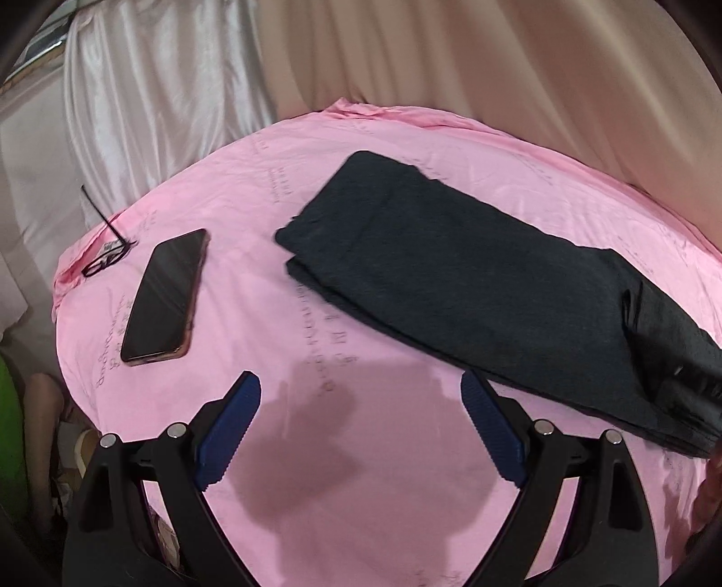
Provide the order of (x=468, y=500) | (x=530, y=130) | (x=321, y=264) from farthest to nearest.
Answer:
(x=530, y=130) > (x=321, y=264) > (x=468, y=500)

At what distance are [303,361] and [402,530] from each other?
0.422ft

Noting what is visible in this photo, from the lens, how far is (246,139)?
496 millimetres

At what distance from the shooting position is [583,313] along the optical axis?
0.19m

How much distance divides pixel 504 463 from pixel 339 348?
13.9 cm

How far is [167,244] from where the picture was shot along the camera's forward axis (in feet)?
0.90

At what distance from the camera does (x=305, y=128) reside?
20.13 inches

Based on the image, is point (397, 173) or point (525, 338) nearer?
point (525, 338)

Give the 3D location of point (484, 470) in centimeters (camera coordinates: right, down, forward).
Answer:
(7.5, 10.5, 13.1)

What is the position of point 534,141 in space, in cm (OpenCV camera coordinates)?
(33.9, -30.1, 39.7)

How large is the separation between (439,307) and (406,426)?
0.09 metres

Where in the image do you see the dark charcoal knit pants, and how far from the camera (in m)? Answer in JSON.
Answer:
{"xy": [451, 289], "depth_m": 0.204}

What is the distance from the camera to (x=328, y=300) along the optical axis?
217 mm

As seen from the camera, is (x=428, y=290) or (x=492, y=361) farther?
(x=428, y=290)

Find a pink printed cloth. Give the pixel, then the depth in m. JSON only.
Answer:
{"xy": [361, 497], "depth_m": 0.127}

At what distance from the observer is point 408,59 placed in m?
0.38

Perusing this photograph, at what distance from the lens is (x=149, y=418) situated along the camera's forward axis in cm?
15.2

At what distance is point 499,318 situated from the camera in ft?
0.62

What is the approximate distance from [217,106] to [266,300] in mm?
496
